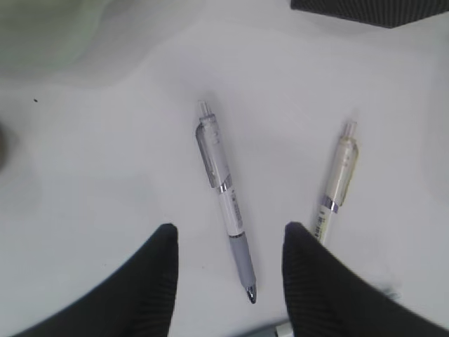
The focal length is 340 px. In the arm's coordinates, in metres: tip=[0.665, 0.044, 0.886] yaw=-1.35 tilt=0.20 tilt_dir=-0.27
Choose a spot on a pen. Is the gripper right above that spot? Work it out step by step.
Pen: pixel (208, 137)
Spot straight below the gripper: (212, 173)
Gap right in the picture ≈ -0.003 m
Gap up in the picture ≈ 0.024 m
Picture right, in the arm's axes = (cos(yaw), sin(yaw)) = (cos(-1.35), sin(-1.35)) = (0.219, -0.976)
Picture up, in the arm's axes = (-sin(yaw), cos(yaw)) = (0.976, 0.219)
Move = gap right × picture right + gap up × picture up = -0.003 × (0.219, -0.976) + 0.024 × (0.976, 0.219) = (0.023, 0.008) m
New position = tip + move = (0.665, 0.044) + (0.023, 0.008) = (0.688, 0.052) m
Length of the move = √(0.023² + 0.008²) = 0.024 m
Lined up (within 0.02 m)? 0.024 ≥ 0.02, so no
